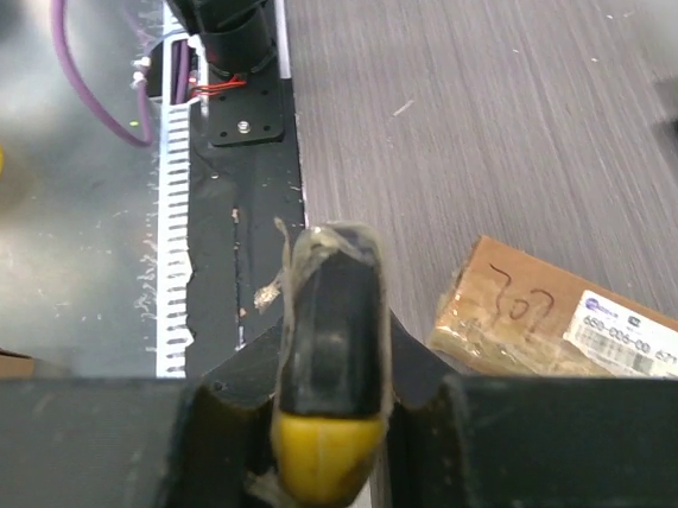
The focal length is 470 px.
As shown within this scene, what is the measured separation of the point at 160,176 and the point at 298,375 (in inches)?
15.95

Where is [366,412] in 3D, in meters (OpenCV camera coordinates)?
(0.004, 0.021, 0.061)

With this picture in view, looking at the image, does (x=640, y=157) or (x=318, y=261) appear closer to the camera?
(x=318, y=261)

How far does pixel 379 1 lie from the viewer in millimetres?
468

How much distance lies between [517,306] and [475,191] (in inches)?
5.37

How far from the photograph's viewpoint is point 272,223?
402mm

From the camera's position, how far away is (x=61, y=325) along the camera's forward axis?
0.388 m

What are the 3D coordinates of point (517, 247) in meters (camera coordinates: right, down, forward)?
(0.146, -0.005, 0.376)

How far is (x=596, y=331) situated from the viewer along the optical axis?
0.283m

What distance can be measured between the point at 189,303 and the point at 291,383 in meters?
0.344

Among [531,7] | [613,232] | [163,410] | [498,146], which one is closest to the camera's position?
[163,410]

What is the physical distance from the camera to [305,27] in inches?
18.36

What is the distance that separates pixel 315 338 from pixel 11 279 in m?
0.442

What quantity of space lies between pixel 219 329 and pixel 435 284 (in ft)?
0.582

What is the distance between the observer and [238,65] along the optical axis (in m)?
0.424

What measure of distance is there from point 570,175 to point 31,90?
0.523m

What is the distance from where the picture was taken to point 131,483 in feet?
0.097

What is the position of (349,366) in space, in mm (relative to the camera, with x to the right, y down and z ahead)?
(1, 15, 61)

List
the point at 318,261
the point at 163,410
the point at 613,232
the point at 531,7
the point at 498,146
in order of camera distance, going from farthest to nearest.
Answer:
the point at 531,7
the point at 498,146
the point at 613,232
the point at 318,261
the point at 163,410

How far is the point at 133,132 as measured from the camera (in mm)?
445

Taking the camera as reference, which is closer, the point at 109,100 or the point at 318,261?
the point at 318,261

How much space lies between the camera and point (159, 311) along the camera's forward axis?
1.262 feet

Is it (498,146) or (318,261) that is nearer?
(318,261)
